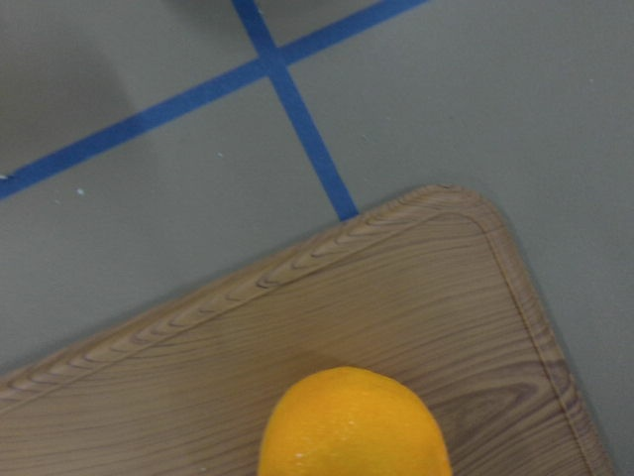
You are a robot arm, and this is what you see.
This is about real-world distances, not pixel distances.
The distance of pixel (575,115) from pixel (248,321) is about 19.0 cm.
The distance of pixel (274,154) from pixel (55,326) is about 12.9 cm.
The distance of pixel (232,34) from pixel (238,176) is about 6.9 cm.
The z-distance from the camera to pixel (238,176) is 21.9 cm.
